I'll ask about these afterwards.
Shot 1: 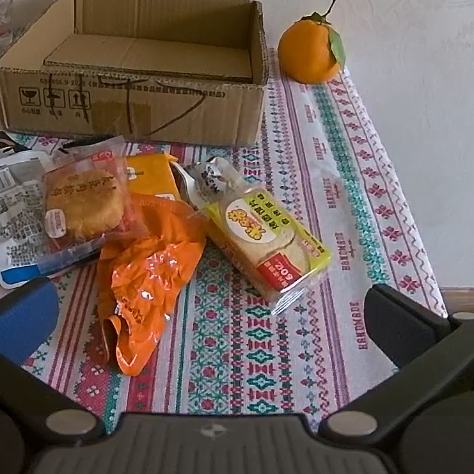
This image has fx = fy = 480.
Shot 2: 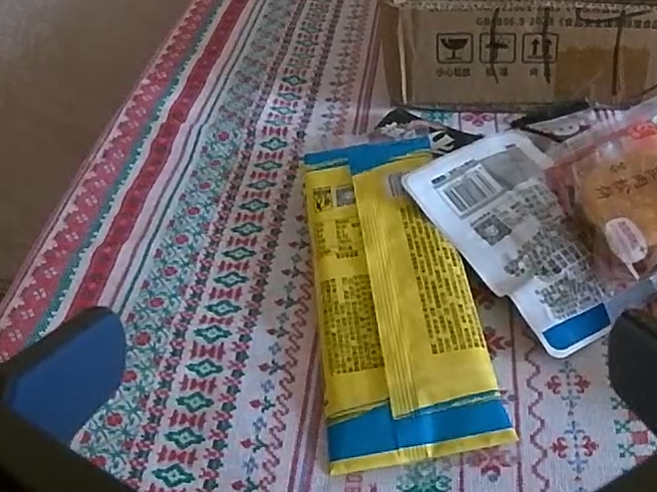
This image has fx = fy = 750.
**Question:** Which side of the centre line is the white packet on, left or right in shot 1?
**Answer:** left

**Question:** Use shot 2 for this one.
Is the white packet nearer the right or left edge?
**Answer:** right

